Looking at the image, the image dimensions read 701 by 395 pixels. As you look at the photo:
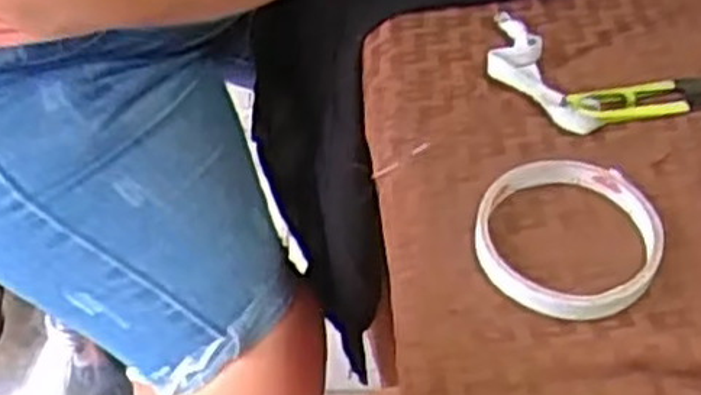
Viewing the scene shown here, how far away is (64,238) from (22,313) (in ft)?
1.684

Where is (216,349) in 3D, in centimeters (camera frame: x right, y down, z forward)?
(-9.2, 10.4, 68.4)

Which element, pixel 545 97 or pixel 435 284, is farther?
pixel 545 97

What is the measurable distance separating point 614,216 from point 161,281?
12.99 inches

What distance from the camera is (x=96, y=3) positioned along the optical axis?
530mm

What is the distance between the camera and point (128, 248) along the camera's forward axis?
676 mm

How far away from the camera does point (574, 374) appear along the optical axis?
0.416m

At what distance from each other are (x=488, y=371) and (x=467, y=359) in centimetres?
1.1

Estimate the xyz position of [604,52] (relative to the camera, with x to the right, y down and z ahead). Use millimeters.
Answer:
(144, -82, 555)

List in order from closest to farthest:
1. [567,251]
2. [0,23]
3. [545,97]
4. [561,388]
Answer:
1. [561,388]
2. [567,251]
3. [545,97]
4. [0,23]

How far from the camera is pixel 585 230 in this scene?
47.0 centimetres

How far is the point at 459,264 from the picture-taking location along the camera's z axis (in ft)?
1.493

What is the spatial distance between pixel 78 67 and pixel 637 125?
38.6 centimetres

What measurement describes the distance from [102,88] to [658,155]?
379 millimetres

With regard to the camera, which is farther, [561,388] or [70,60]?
[70,60]

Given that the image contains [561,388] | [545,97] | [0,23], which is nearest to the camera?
[561,388]

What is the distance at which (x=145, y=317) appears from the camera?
0.684 m

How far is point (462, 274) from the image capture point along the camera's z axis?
452 millimetres

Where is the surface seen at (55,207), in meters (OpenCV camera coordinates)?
(-0.198, 0.007, 0.669)

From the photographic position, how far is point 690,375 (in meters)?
0.421

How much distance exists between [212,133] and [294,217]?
0.219 m

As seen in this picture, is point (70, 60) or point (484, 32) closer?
point (484, 32)

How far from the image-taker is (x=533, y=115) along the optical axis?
1.685 feet
